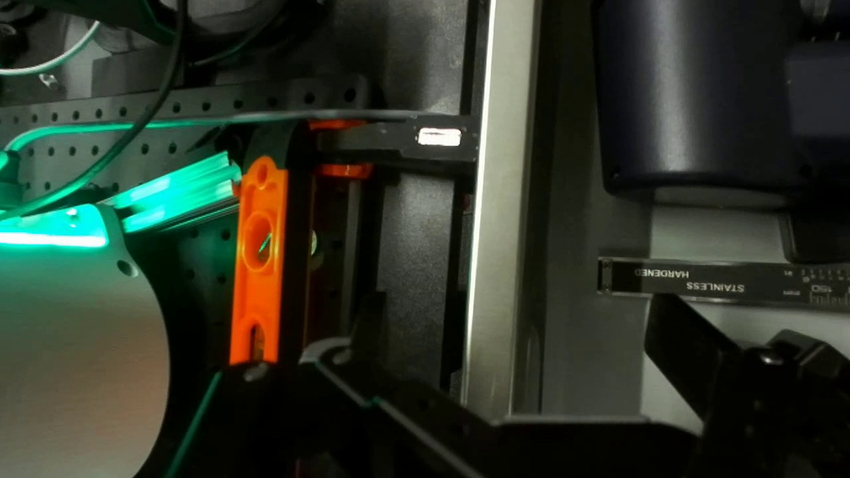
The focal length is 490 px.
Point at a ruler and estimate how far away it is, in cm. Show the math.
Location: (730, 283)
Endpoints: (723, 302), (724, 262)
Apparent size = √((724 - 723)² + (302 - 262)²) = 40 px
Real size ≈ 1.5 cm
Distance = focal length × real size / apparent size = 490 × 1.5 / 40 = 18.4 cm
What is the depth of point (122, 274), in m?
0.254
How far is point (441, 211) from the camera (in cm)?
23.3
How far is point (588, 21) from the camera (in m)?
0.218
